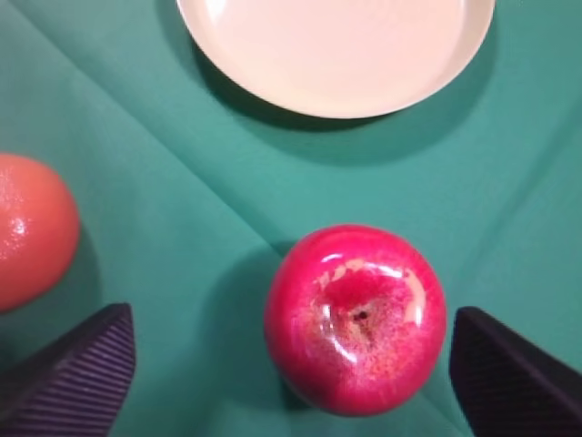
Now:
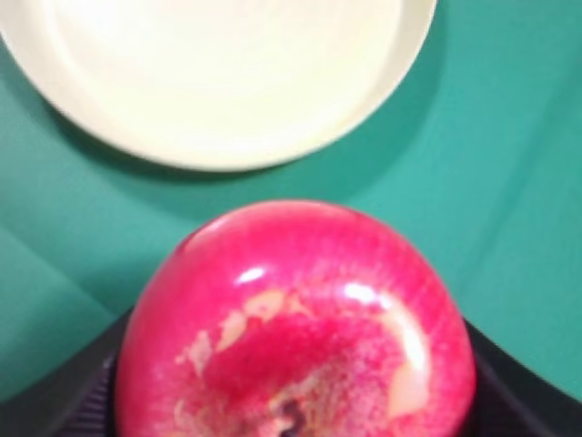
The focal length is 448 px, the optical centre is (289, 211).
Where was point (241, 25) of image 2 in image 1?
out of view
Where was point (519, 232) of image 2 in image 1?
[568, 171]
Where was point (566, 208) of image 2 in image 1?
out of view
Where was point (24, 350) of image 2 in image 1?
[168, 204]
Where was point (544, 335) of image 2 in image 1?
[578, 255]
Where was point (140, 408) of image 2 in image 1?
on the gripper
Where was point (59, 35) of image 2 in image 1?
out of view
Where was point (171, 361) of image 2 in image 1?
moved
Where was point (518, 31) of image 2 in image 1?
out of view
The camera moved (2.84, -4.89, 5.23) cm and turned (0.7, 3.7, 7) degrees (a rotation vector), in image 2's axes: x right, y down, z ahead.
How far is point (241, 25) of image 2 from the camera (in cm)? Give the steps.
Same point in image 1: out of view, so can't triangulate
Depth by eye ≈ 22.0 cm
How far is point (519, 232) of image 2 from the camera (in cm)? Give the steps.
Same point in image 1: (568, 171)
Lens distortion: small
Corrected for the turn = (568, 171) rotated by (-0.7, -3.7, -7) degrees = (523, 147)
Shift in y = 147 - 232 = -85 px
Pixels from centre = 147 - 211 = -64 px
Depth = (focal length * move down - pixels from centre * move ahead) / shift = (448 * (-4.89) - (-64) * 5.23) / (-85) = (-2190.72 - (-334.72)) / (-85) = -1856 / (-85) = 21.8 cm
